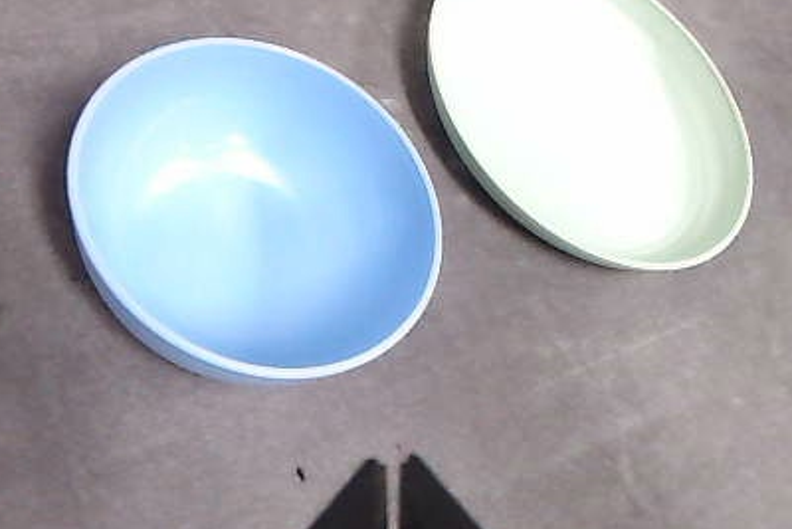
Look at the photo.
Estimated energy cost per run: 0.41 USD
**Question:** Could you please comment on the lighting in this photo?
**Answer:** The lighting is bright, with some overexposed areas and glare.

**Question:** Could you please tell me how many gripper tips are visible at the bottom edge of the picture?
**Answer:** Two gripper tips

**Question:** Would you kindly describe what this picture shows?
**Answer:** A glossy blue bowl and a shallow pale green dish sit on a greyish surface, with the dark tips of a gripper at the bottom edge.

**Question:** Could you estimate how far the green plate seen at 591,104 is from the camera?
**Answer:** Around 50.1 cm

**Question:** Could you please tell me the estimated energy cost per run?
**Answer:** 0.41 USD

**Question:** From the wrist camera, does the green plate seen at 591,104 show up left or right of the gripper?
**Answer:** Right

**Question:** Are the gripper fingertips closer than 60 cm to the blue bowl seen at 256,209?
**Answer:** Yes

